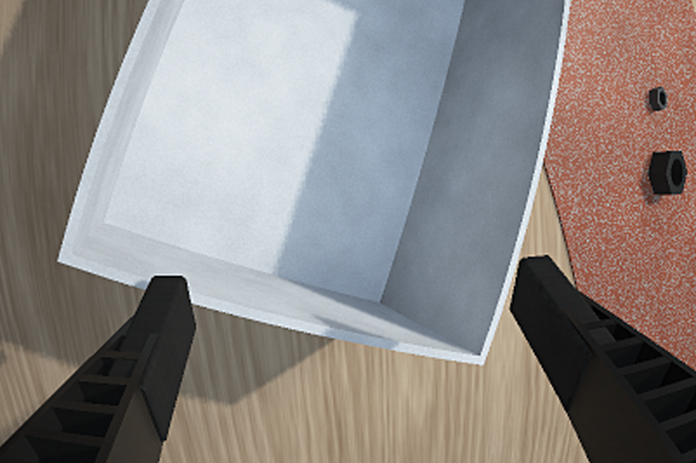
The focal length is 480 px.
Is the fingertip distance to the nut at (663, 172) shorter than 500mm?
Answer:
Yep.
Looking at the gripper, is the nut at (658, 99) off to its left or its right? Use a full sentence.
Answer:
From the hand's current position, the nut at (658, 99) is to the right.
How much lateral travel brings the tool tip in line with the surface at (162, 84)? Use a full sentence.
Answer:
Centering the tool tip on the surface at (162, 84) calls for a sideways translation of 72mm left.
Hey, is the bin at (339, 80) within 240mm of your fingertips right now?
Answer:
Yep.
Along the approach direction, how far is the nut at (658, 99) past the fingertips? Use a full sentence.
Answer:
The approach depth from the fingertips to the nut at (658, 99) is about 188mm.
From the fingertips, how far forward (along the gripper axis) is the surface at (162, 84)? Use a full sentence.
Answer:
The surface at (162, 84) lies ahead of the gripper tips, along the gripper axis, by 96mm.
